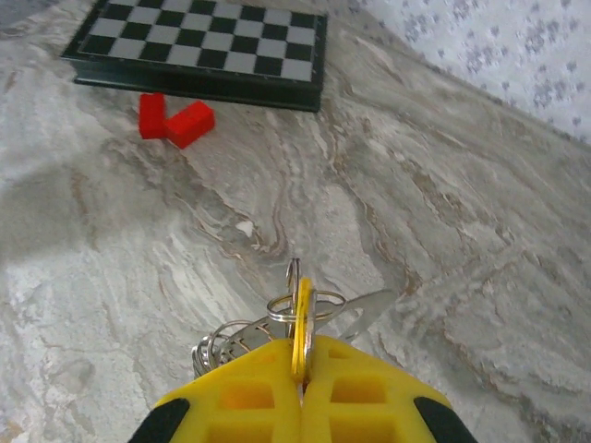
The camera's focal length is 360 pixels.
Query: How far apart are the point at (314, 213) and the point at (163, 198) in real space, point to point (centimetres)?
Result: 18.2 cm
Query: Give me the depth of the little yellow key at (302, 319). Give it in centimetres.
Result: 7.8 cm
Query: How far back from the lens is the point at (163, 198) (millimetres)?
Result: 431 mm
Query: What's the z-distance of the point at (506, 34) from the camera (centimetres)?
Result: 52.2 cm
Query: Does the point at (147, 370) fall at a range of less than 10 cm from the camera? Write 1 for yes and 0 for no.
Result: 0
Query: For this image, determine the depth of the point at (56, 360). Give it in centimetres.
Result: 33.6 cm
